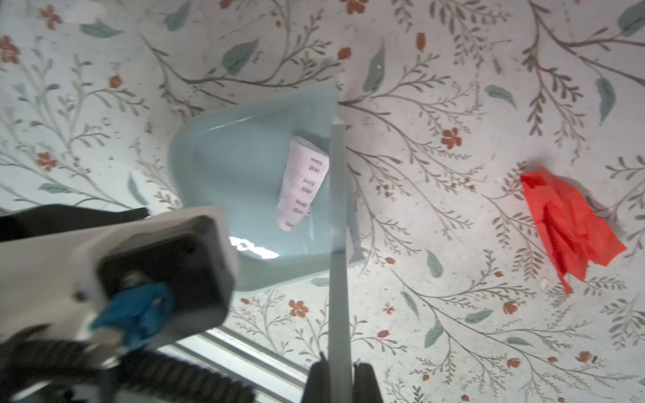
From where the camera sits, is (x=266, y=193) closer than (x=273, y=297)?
Yes

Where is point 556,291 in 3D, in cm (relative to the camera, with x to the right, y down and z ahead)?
(18.8, 6.8, 22.8)

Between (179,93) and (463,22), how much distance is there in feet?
0.65

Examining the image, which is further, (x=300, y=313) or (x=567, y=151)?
(x=300, y=313)

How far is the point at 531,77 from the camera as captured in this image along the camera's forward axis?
0.19 meters

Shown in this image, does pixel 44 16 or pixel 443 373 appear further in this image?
pixel 443 373

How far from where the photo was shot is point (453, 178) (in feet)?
0.71

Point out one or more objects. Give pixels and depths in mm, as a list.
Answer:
- slim pale blue plastic handle (338, 284): 105 mm
- white leaf-printed table (453, 63): 193 mm
- crumpled red paper scrap (570, 223): 200 mm

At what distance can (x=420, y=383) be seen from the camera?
11.00 inches

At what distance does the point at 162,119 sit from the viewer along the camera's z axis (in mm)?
240

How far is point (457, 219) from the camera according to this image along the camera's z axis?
0.735 ft

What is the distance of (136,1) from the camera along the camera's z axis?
0.22 meters

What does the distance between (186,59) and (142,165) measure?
0.289 feet

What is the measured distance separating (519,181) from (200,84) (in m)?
0.24

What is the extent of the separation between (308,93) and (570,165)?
188 mm

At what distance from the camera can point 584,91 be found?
18.4 centimetres

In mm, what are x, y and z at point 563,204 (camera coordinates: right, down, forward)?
(164, 2, 194)

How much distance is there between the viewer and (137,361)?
0.279 feet
